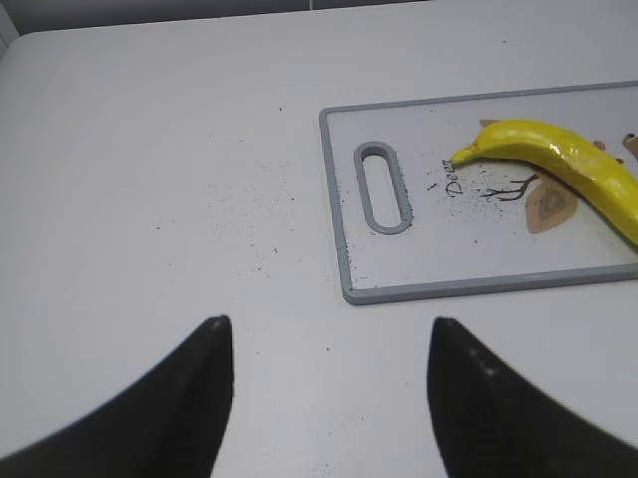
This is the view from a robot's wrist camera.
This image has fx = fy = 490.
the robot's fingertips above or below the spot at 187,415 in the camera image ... above
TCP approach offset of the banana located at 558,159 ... 31.5 centimetres
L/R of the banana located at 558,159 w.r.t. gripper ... right
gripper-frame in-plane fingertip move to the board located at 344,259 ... right: 1.4 centimetres and down: 9.2 centimetres
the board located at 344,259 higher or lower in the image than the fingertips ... higher
